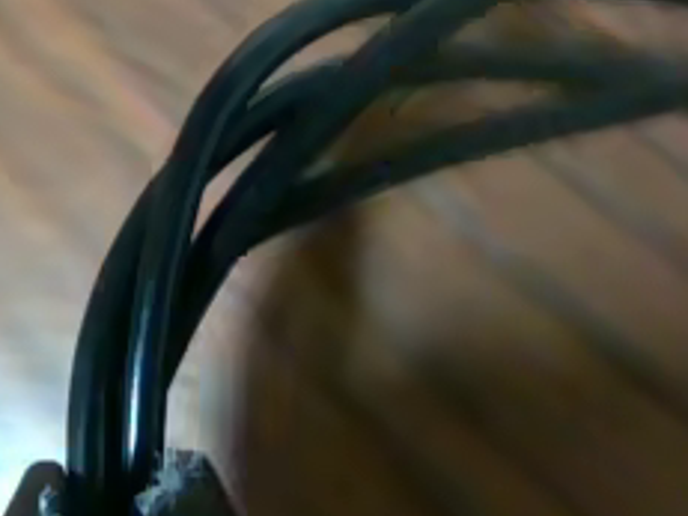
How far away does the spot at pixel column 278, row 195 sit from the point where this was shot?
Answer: approx. 11.2 cm
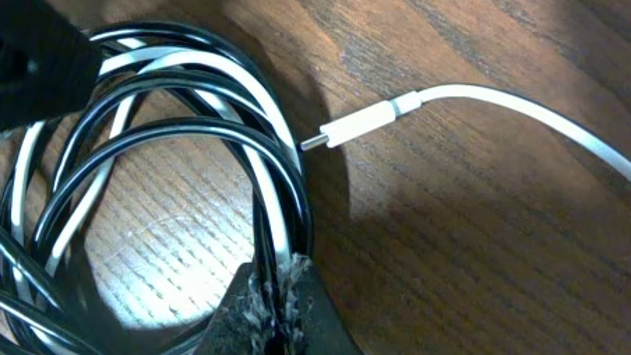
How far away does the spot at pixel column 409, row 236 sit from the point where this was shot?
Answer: approx. 11.4 cm
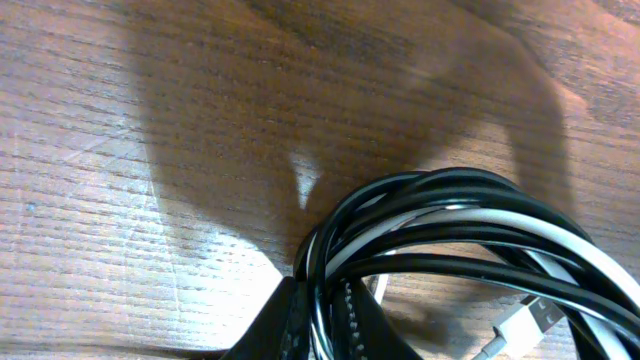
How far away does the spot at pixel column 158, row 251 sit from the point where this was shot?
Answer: approx. 9.2 cm
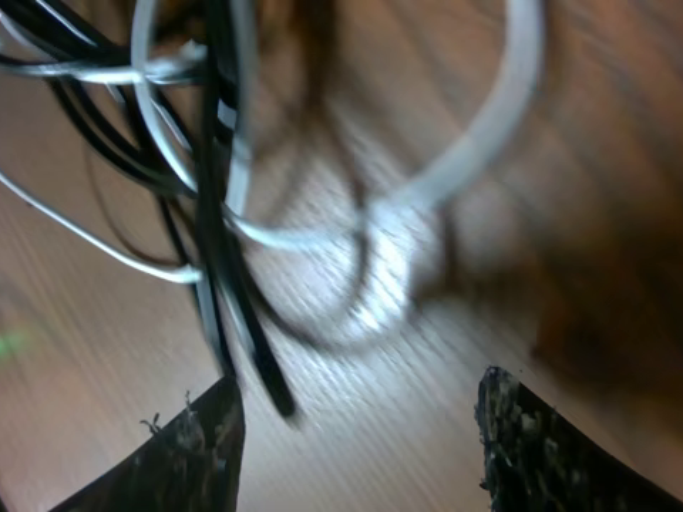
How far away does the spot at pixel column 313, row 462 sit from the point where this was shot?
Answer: approx. 14.7 cm
